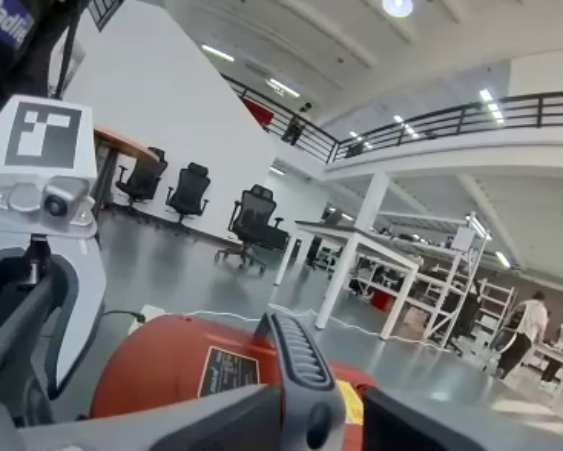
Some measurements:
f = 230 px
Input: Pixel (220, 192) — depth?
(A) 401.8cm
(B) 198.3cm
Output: (A) 401.8cm
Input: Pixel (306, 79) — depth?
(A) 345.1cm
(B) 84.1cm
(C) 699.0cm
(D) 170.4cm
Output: (C) 699.0cm
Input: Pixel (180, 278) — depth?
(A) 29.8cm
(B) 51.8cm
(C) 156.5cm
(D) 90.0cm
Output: (C) 156.5cm
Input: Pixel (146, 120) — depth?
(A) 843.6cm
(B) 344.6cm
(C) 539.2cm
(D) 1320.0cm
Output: (B) 344.6cm
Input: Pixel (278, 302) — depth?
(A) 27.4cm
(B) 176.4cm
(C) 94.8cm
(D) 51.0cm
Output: (B) 176.4cm
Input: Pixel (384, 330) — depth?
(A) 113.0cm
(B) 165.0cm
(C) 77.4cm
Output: (B) 165.0cm
